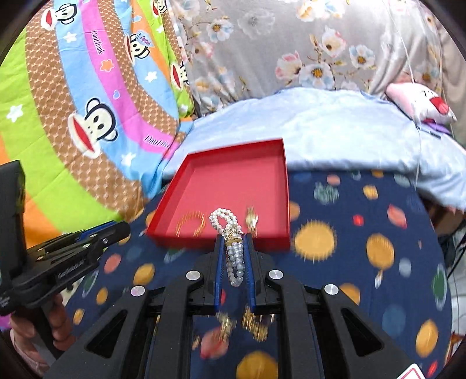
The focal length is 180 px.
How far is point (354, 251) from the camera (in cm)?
20.8
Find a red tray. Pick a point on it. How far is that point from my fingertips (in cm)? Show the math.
Where the fingertips would meet: at (235, 246), depth ≈ 12.9 cm
Red tray: at (236, 178), depth ≈ 39.7 cm
Ahead = object depth − fingertip depth = 39.7 − 12.9 = 26.8 cm
Right of the fingertips ≈ 0.5 cm
Down from the fingertips ≈ -7.6 cm
Distance = √(ahead² + right² + down²) = √(26.8² + 0.5² + (-7.6)²) = 27.9 cm
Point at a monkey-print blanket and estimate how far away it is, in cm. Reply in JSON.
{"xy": [96, 103], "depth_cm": 43.2}
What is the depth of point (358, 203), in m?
0.275
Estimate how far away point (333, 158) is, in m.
0.354
